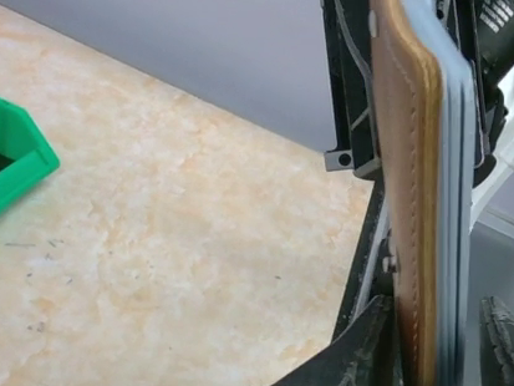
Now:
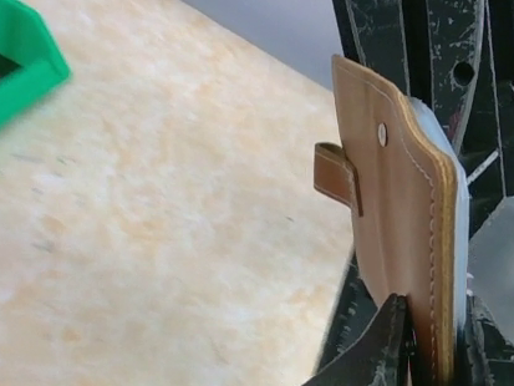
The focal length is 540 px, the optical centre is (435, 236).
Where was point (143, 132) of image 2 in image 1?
[131, 209]
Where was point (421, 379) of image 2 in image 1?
moved
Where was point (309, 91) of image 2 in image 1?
[292, 152]
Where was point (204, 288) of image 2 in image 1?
[195, 353]
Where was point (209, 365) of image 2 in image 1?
out of view
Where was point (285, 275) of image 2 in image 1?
[275, 333]
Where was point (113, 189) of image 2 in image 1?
[103, 266]
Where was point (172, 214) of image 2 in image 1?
[161, 284]
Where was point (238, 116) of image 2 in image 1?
[223, 184]
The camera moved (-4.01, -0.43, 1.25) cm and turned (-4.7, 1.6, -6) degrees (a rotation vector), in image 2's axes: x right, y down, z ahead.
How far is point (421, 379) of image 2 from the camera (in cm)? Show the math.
Same point in image 1: it moved, so can't triangulate
Depth by eye ~ 12.6 cm
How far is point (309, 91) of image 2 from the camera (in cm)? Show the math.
Same point in image 1: (292, 152)
Lens distortion: small
Corrected for the turn = (292, 152) rotated by (4.7, -1.6, 6) degrees = (285, 89)
Parallax in x = 285 - 309 = -24 px
Pixels from centre = 285 - 435 = -150 px
Depth = (focal length * move right - pixels from centre * move ahead) / parallax = (540 * (-4.01) - (-150) * 1.25) / (-24) = (-2165.4 - (-187.5)) / (-24) = -1977.9 / (-24) = 82.4 cm
